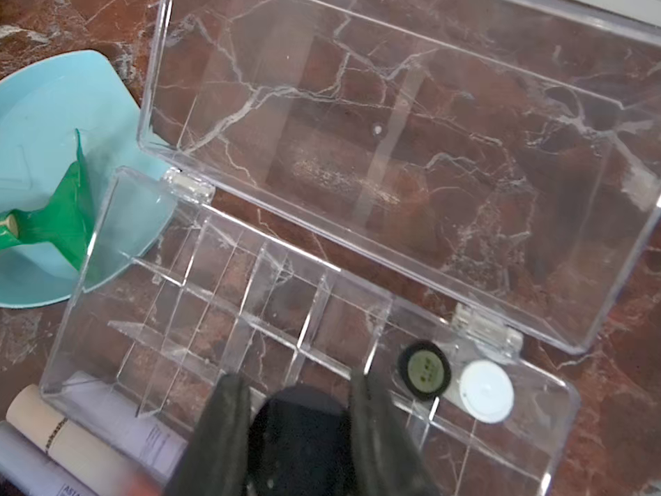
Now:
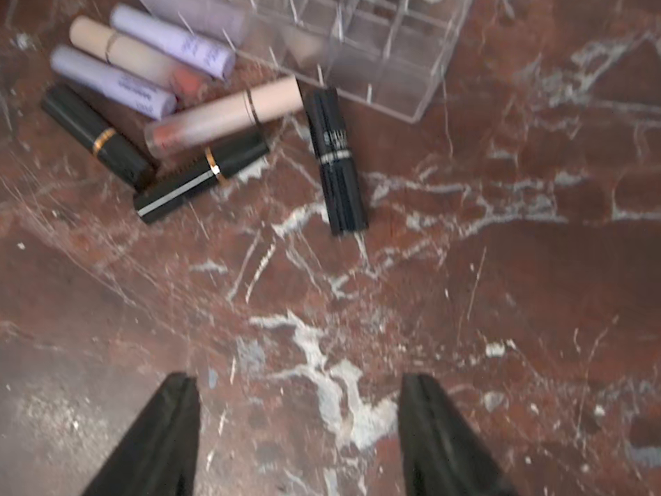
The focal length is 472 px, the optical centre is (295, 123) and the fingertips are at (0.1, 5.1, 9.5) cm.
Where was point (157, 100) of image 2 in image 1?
out of view
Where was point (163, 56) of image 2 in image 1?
[118, 458]
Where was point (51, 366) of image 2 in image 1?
out of view
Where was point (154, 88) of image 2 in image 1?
out of view
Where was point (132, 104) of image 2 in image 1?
out of view
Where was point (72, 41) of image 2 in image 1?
[10, 421]
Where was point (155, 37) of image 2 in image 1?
[112, 426]
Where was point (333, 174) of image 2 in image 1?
out of view
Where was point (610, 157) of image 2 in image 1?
out of view
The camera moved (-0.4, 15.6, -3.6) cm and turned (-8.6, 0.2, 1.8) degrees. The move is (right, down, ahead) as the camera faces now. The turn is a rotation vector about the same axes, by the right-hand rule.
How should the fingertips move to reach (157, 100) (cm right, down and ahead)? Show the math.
In image 1: out of view, so can't triangulate
Depth ≈ 27.3 cm
Right of the camera = (x - centre x) * depth / focal length = (157 - 295) * 27.3 / 472 = -8.0 cm
Down from the camera = (y - centre y) * depth / focal length = (100 - 123) * 27.3 / 472 = -1.3 cm
Offset = (right, down, depth) - fingertips = (-8.0, -1.3, 27.3) - (0.1, 5.1, 9.5) = (-8.1, -6.4, 17.8) cm
Is that point where the fingertips would close? no
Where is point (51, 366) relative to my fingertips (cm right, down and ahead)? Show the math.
In image 1: out of view, so can't triangulate
Depth ≈ 26.2 cm
Right of the camera ≈ -13.5 cm
Down from the camera ≈ 12.6 cm
Offset = (right, down, depth) - fingertips = (-13.5, 12.6, 26.2) - (0.1, 5.1, 9.5) = (-13.6, 7.5, 16.7) cm
Is that point where the fingertips would close? no
